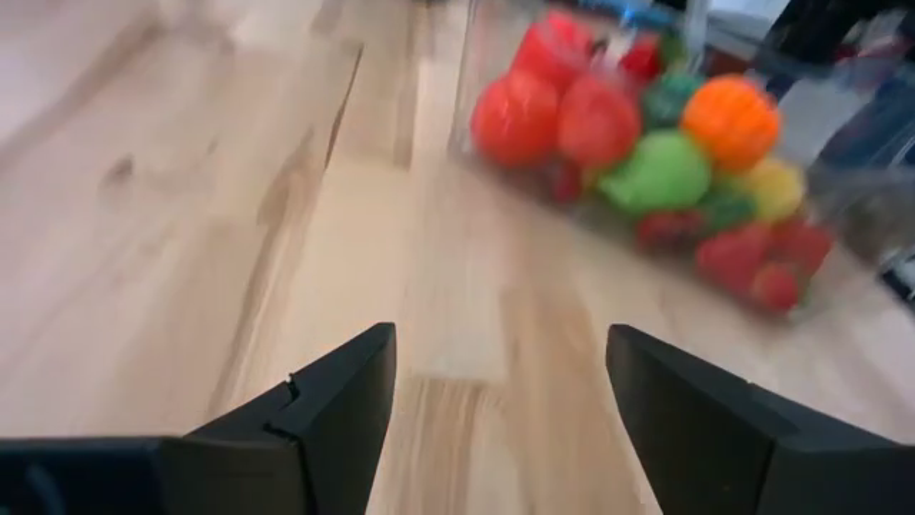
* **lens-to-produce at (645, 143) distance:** 25.0 cm.
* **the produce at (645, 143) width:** 5.3 cm.
